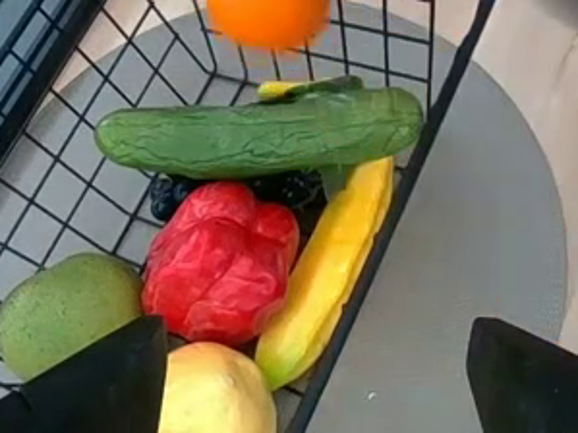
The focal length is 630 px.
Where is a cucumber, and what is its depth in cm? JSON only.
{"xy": [350, 126], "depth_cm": 26.4}
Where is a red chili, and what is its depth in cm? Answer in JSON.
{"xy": [221, 259], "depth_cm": 28.5}
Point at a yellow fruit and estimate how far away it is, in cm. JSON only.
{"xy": [217, 420], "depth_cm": 26.3}
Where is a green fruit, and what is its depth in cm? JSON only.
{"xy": [74, 300], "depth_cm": 31.3}
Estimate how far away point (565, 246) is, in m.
0.343
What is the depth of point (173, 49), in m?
0.465
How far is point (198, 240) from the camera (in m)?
0.287
